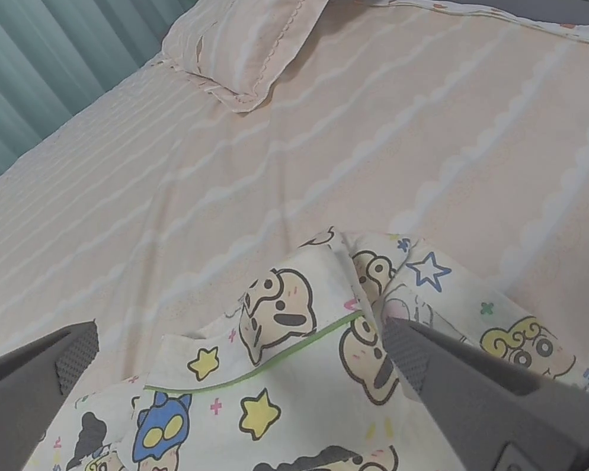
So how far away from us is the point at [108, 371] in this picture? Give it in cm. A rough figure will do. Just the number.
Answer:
22
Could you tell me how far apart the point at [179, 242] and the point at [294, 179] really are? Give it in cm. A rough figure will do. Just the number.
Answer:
12
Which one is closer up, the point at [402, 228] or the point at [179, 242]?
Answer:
point at [402, 228]
